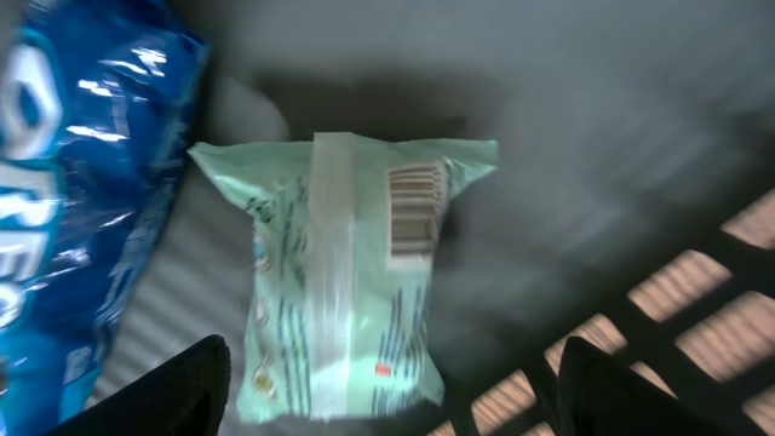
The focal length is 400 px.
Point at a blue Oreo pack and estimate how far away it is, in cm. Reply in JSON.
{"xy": [105, 58], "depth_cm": 9.9}
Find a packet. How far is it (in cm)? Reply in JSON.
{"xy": [345, 195], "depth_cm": 10.3}
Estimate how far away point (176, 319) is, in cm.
16.5
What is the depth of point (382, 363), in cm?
11.4
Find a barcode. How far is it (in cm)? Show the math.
Pixel: (418, 181)
Endpoints: (417, 166), (417, 268)
Size in the image = 268 − 166 = 102 px
Real size ≈ 2.7 cm
Depth = focal length × real size / size in the image = 400 × 2.7 / 102 = 10.6 cm
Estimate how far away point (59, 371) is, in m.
0.14
